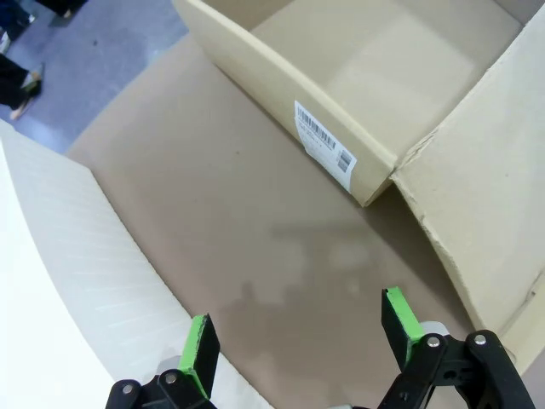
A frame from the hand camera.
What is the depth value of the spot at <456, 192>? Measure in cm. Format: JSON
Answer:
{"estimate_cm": 13.7}
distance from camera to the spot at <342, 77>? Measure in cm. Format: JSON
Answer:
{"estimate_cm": 26.5}
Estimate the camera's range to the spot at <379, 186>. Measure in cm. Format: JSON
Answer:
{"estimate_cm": 16.4}
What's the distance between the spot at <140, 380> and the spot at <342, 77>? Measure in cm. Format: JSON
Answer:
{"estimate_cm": 28.5}
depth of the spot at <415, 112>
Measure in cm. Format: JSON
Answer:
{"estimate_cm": 25.0}
